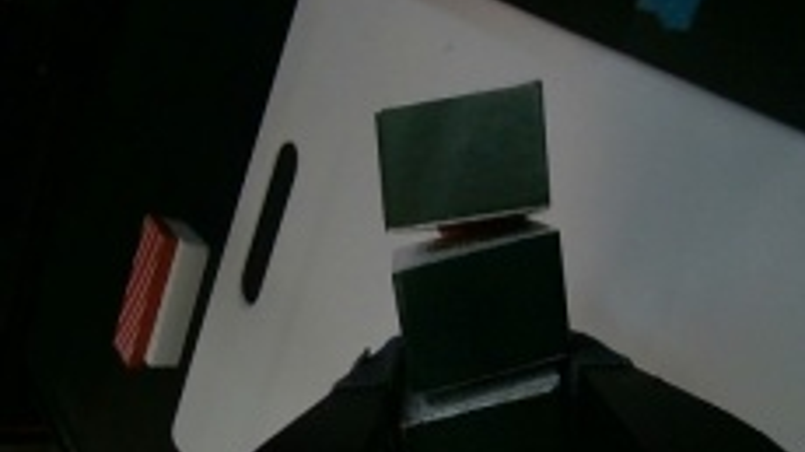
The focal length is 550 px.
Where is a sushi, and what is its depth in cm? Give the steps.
Location: (477, 303)
Edge pixels: (399, 329), (563, 289)
Span in pixels = sqrt((563 - 399)^2 + (329 - 289)^2) = 169 px
True span ≈ 3.3 cm
Depth = focal length * true span / span in pixels = 550 * 3.3 / 169 = 10.7 cm
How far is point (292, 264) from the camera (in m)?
0.335
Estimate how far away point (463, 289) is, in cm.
10.9
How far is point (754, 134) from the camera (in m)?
0.203
